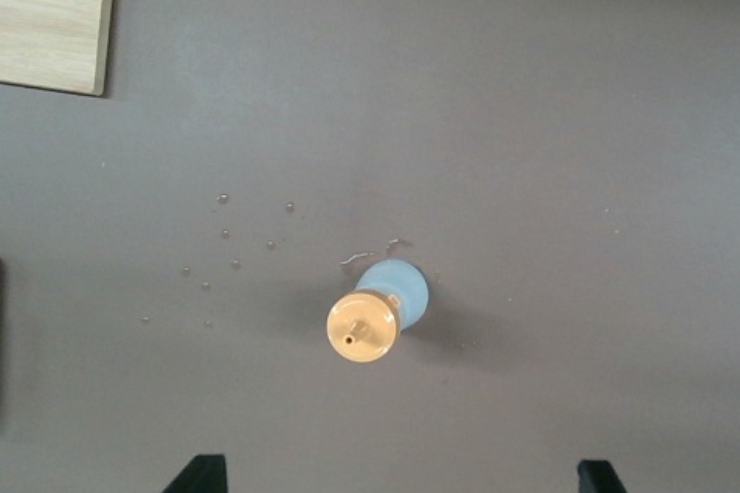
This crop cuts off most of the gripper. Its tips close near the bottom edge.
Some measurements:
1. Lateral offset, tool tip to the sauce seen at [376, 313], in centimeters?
That's 4.0 cm to the left.
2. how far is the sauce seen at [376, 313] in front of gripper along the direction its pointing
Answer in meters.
The sauce seen at [376, 313] is 0.284 m ahead.
